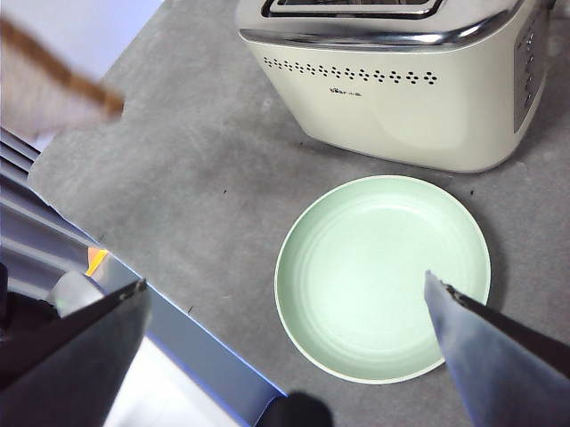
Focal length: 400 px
gripper tip distance to the plate at (383,277) - 26.9 cm
